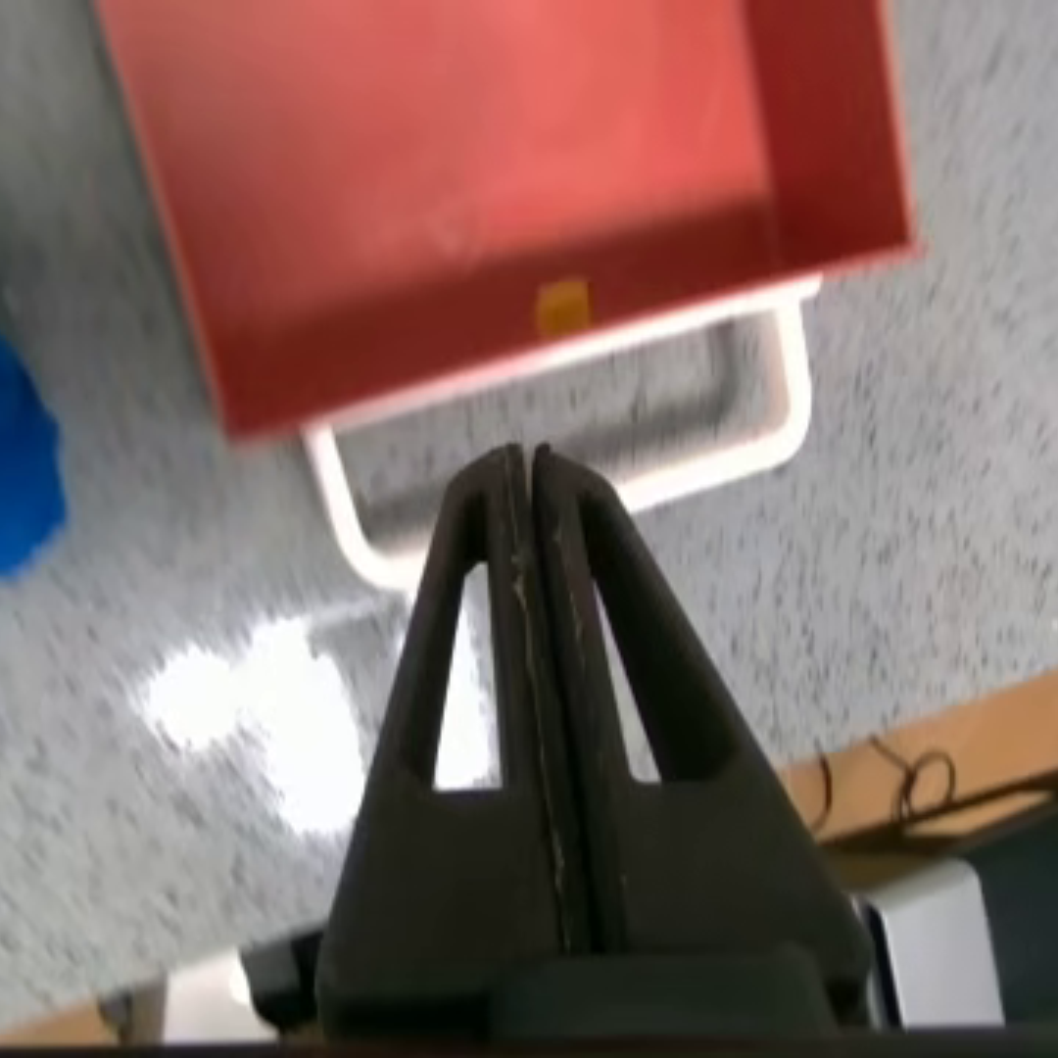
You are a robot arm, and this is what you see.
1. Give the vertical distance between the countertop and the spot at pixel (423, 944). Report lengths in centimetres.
Roughly 22.0 centimetres
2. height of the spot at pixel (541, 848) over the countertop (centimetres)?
Roughly 21.5 centimetres
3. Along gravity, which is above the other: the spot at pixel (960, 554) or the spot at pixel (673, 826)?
The spot at pixel (673, 826)
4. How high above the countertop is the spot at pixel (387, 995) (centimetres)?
Roughly 22.2 centimetres
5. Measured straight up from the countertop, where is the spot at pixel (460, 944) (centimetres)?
Roughly 22.0 centimetres
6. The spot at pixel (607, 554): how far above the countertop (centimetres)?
Roughly 18.2 centimetres
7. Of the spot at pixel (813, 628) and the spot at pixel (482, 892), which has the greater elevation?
The spot at pixel (482, 892)
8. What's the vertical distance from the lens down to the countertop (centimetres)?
Roughly 28.0 centimetres
